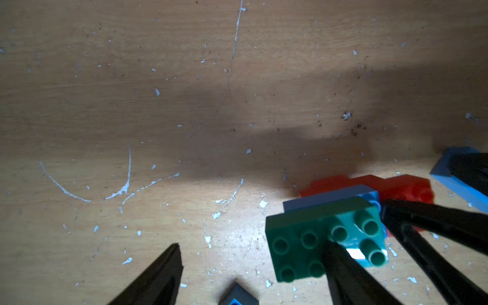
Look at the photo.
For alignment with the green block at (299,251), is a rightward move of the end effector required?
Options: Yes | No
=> Yes
